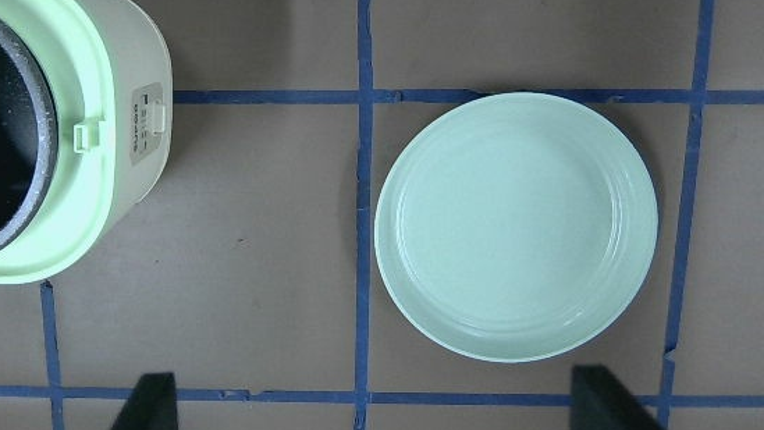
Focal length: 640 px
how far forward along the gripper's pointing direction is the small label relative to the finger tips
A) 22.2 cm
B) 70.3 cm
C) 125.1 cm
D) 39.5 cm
A)
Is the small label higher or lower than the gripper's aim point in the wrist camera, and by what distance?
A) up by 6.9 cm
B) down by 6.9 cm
A)
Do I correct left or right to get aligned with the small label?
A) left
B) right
A)
